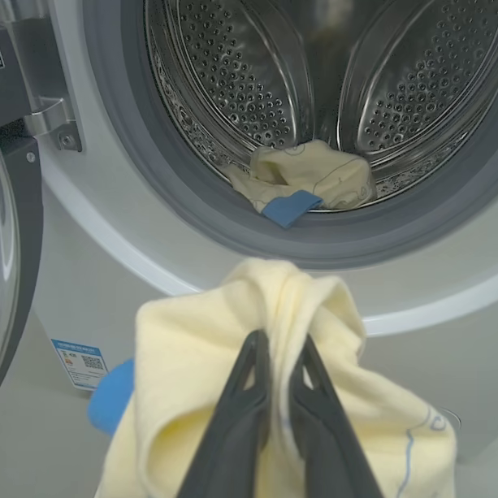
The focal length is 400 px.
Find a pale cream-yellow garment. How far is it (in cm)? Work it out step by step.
Location: (309, 167)
Edge pixels: (228, 177), (371, 173)
Apparent size = sqrt((371 - 228)^2 + (177 - 173)^2) = 143 px
True size ≈ 14.6 cm
Depth = focal length * true size / apparent size = 400 * 14.6 / 143 = 40.8 cm
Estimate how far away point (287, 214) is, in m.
0.390
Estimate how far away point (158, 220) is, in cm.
35.5
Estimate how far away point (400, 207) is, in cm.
36.5
